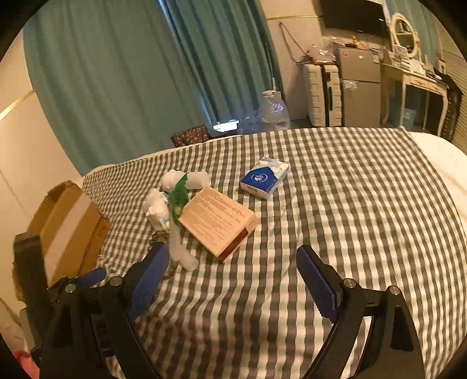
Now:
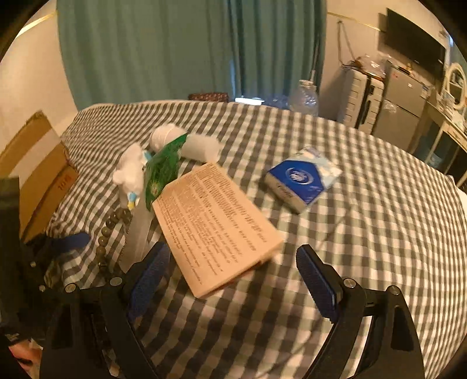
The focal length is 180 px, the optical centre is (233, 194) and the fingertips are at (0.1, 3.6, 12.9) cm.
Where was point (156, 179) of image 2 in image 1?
[177, 204]
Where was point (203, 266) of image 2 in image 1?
[216, 238]
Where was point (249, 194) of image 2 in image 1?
[234, 198]
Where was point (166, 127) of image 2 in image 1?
[170, 173]
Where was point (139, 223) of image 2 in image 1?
[174, 235]
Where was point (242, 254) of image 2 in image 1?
[234, 226]
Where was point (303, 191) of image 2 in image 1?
[263, 186]
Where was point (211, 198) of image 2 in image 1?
[211, 205]
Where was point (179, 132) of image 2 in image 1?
[180, 174]
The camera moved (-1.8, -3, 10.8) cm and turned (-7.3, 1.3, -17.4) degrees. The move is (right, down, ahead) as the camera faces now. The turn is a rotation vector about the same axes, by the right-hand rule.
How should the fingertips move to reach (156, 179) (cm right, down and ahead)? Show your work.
Same point in image 1: (177, 204)
Lens distortion: too large to triangulate
Estimated depth ≈ 14.6 cm
Right of the camera ≈ -6.8 cm
Down from the camera ≈ -1.3 cm
From the fingertips = (right, down, depth) − fingertips = (-6.8, -1.3, 14.6) − (0.1, 3.6, 12.9) = (-6.9, -4.9, 1.7) cm
Between the fingers? no
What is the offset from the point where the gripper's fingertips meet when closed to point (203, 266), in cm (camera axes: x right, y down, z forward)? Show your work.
Same point in image 1: (216, 238)
Lens distortion: small
With the camera's turn undone = (216, 238) rotated by (7.3, -1.3, 17.4) degrees = (204, 207)
Parallax in y = 207 − 266 = -59 px
Pixels from centre = 207 − 194 = 13 px
Depth = (focal length × move down − pixels from centre × move ahead) / parallax = (180 × (-3) − 13 × 10.8) / (-59) = (-540 − 140.4) / (-59) = -680.4 / (-59) = 11.5 cm
Right of the camera ≈ -2.1 cm
Down from the camera ≈ 5.0 cm
From the fingertips = (right, down, depth) − fingertips = (-2.1, 5.0, 11.5) − (0.1, 3.6, 12.9) = (-2.2, 1.4, -1.4) cm
Between the fingers? maybe
